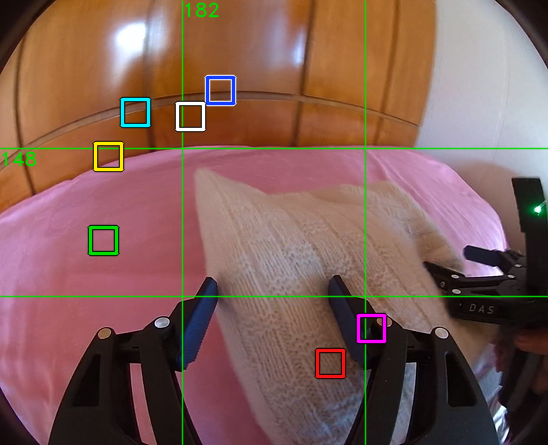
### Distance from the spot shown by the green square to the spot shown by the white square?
about 343 mm

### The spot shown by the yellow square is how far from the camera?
about 356 mm

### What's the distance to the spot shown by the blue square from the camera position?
about 405 mm

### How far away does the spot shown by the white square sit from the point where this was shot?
about 410 mm

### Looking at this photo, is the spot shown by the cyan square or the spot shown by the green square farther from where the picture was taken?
the spot shown by the cyan square

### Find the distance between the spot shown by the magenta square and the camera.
about 71 mm

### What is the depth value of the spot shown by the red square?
about 85 mm

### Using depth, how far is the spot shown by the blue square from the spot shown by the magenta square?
about 516 mm

